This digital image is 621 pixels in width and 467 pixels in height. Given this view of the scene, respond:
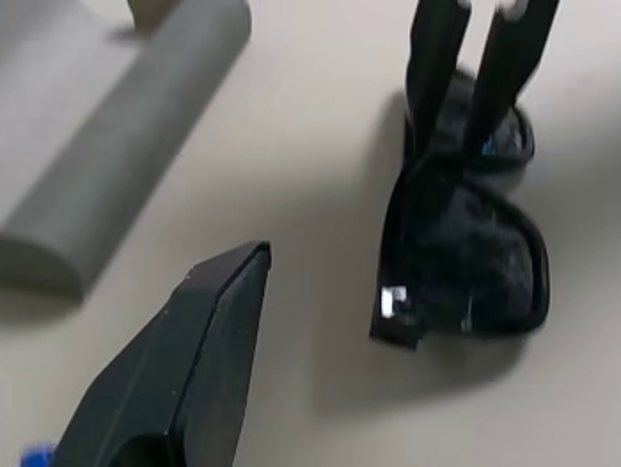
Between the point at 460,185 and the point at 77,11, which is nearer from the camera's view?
the point at 460,185

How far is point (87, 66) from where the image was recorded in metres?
0.321

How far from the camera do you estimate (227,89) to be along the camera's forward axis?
309mm

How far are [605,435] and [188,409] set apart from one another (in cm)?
14.5

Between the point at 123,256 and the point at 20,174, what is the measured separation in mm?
59

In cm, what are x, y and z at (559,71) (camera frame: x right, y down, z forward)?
(11.5, -7.5, 31.3)

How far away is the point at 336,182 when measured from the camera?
0.868 ft

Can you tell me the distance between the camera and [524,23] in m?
0.212

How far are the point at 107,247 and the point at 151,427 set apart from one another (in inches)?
6.54

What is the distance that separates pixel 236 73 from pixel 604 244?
0.174 m

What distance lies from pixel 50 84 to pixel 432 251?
0.608 feet

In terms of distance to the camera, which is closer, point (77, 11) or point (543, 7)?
point (543, 7)

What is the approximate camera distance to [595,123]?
0.285 m

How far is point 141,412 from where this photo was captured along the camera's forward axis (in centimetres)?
8.3

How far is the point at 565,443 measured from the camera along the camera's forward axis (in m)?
0.186

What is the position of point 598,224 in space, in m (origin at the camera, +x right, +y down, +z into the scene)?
(0.105, -0.003, 0.244)

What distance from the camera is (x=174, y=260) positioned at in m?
0.242

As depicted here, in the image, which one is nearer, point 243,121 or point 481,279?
point 481,279

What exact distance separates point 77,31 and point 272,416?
22.2 cm

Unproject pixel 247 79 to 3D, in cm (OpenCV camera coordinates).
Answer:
(-2.7, -6.7, 31.4)

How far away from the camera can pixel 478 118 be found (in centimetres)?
23.5
